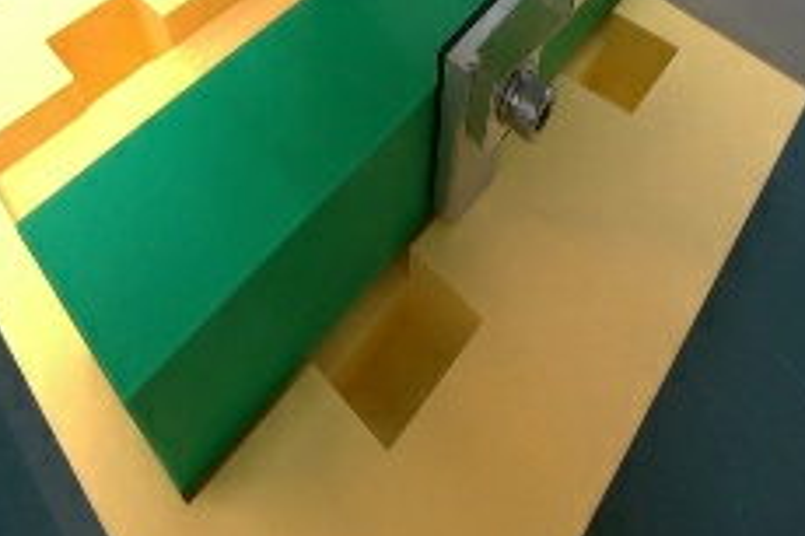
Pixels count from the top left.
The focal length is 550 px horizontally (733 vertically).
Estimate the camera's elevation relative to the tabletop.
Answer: 15.9 cm
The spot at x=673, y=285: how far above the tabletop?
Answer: 5.3 cm
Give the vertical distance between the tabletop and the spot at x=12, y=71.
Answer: 5.3 cm
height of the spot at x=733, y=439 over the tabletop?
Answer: 0.0 cm
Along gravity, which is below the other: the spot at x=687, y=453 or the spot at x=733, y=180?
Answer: The spot at x=687, y=453
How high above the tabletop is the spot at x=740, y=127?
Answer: 5.3 cm
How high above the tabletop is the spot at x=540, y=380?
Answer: 5.3 cm
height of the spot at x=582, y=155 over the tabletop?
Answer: 5.3 cm
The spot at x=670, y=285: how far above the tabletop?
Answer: 5.3 cm
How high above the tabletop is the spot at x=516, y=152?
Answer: 5.3 cm
